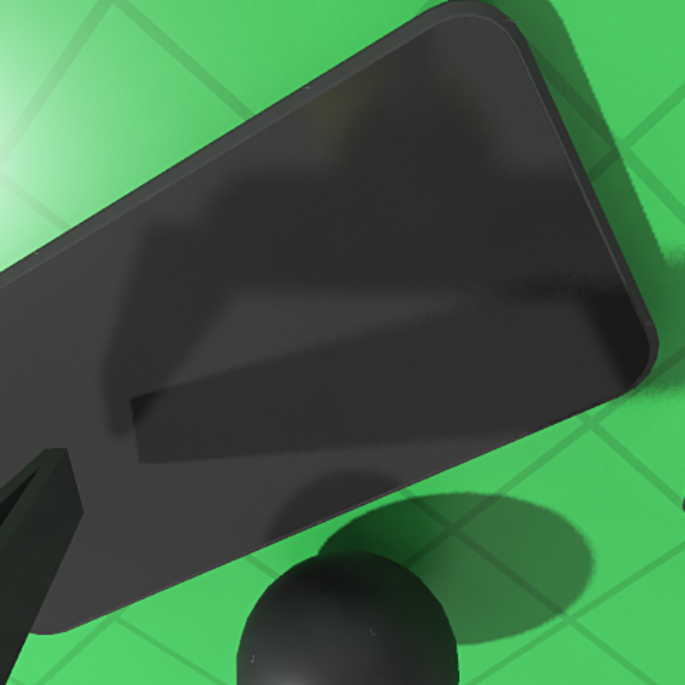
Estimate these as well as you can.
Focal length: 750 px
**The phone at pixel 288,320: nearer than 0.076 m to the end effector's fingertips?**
Yep.

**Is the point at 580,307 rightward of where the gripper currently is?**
Yep.

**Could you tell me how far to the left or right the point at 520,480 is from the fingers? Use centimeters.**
The arm's lateral step to align the jaws with the point at 520,480 is 2.8 cm to the right.

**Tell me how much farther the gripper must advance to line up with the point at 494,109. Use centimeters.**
The approach-axis offset between the TCP and the point at 494,109 is 1.1 cm.

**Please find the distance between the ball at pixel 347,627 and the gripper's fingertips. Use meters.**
The gap from the gripper tips to the ball at pixel 347,627 is around 0.026 m.

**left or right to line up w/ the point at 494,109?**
The lateral correction needed for the point at 494,109 is to the right.

